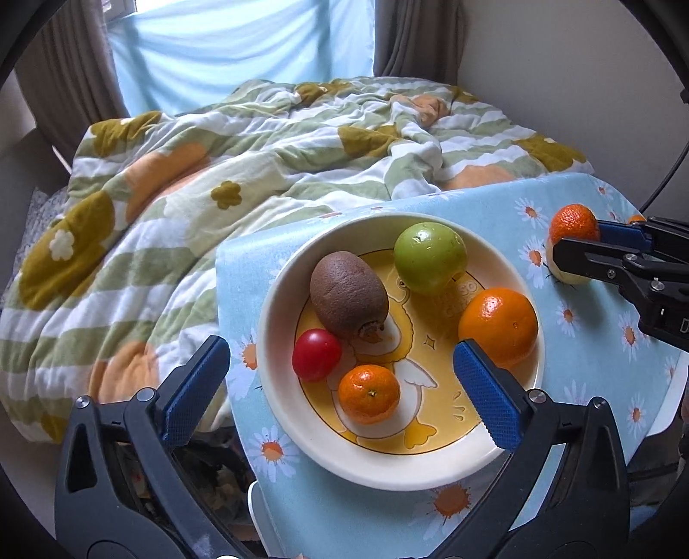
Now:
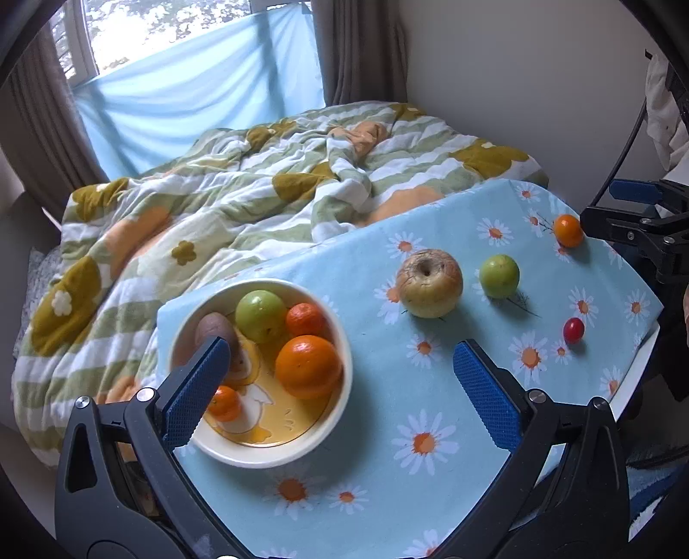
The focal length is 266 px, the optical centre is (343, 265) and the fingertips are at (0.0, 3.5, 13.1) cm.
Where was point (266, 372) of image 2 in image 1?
[422, 341]
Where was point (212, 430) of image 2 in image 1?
[337, 435]
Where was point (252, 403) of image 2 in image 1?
[406, 388]
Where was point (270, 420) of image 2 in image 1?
[433, 410]
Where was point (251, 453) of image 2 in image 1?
[402, 465]
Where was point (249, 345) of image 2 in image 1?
[392, 303]
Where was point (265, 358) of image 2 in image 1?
[421, 320]
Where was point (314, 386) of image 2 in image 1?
[524, 351]
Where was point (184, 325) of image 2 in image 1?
[289, 267]
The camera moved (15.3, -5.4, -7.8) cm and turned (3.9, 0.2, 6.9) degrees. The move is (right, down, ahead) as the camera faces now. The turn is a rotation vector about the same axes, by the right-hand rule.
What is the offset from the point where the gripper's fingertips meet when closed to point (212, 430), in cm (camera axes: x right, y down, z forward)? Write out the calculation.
Match in image 1: (337, 435)
Lens distortion: too large to triangulate
Estimated depth ≈ 22.0 cm
Right of the camera ≈ -14.1 cm
Down from the camera ≈ 17.9 cm
From the fingertips = (right, down, depth) − fingertips = (-14.1, 17.9, 22.0) − (0.0, 3.5, 13.1) = (-14.1, 14.4, 8.9) cm
Between the fingers? no
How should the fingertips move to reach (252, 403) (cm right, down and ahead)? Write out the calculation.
Match in image 1: (406, 388)
Lens distortion: too large to triangulate
Estimated depth ≈ 24.6 cm
Right of the camera ≈ -9.9 cm
Down from the camera ≈ 14.9 cm
From the fingertips = (right, down, depth) − fingertips = (-9.9, 14.9, 24.6) − (0.0, 3.5, 13.1) = (-9.9, 11.4, 11.5) cm
Between the fingers? no
